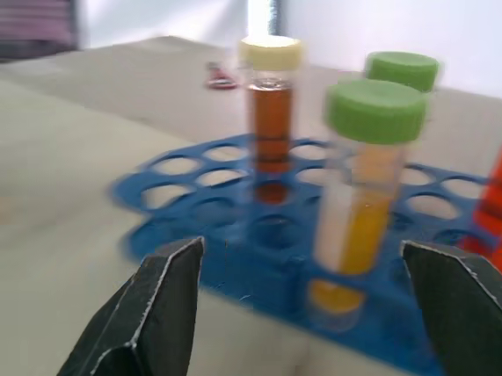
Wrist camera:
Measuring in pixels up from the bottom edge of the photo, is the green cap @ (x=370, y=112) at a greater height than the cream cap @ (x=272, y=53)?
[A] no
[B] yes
A
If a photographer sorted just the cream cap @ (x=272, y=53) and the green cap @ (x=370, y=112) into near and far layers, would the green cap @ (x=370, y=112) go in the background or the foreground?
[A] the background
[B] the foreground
B
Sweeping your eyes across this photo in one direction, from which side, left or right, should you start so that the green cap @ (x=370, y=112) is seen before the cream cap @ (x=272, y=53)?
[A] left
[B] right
B
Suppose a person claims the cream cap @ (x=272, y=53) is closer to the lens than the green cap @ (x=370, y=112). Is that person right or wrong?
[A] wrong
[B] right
A
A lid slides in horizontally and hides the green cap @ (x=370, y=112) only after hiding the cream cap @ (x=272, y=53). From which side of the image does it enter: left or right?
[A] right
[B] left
B
